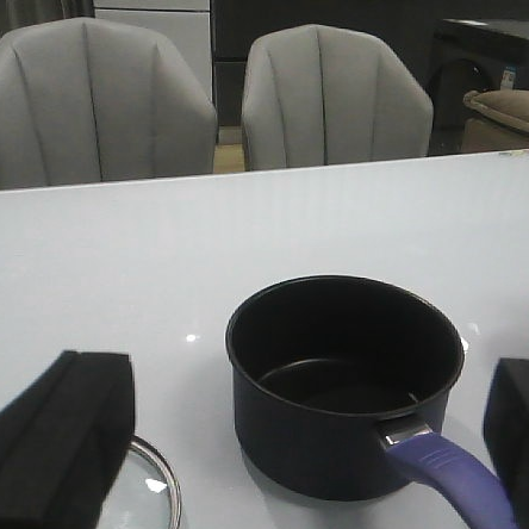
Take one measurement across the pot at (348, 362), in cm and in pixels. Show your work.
Physical size ~ 14.8 cm
Edges: (361, 498), (433, 307)
Size in pixels = sqrt((433 - 361)**2 + (498 - 307)**2) = 204 px
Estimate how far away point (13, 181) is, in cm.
118.0
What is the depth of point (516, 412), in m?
0.095
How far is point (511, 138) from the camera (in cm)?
178.0
